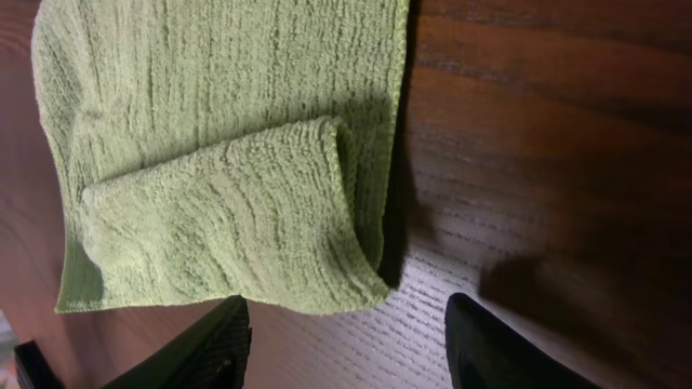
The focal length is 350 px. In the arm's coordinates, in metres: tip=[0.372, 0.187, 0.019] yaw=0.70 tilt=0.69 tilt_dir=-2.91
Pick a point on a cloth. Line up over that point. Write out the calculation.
Cloth: pixel (220, 101)
Spot straight below the gripper: (383, 294)
Gap right in the picture ≈ -0.089 m
Gap up in the picture ≈ 0.067 m
Picture right, in the arm's axes = (cos(yaw), sin(yaw)) = (cos(0.70), sin(0.70)) = (0.765, 0.644)
Picture up, in the arm's axes = (-sin(yaw), cos(yaw)) = (-0.644, 0.765)
Move = gap right · picture right + gap up · picture up = -0.089 · (0.765, 0.644) + 0.067 · (-0.644, 0.765) = (-0.111, -0.006) m
Goal = tip + move = (0.372, 0.187) + (-0.111, -0.006) = (0.261, 0.181) m
Length of the move = √((-0.111)² + (-0.006)²) = 0.111 m
Lined up before the move (within 0.02 m)? 0.111 ≥ 0.02, so no
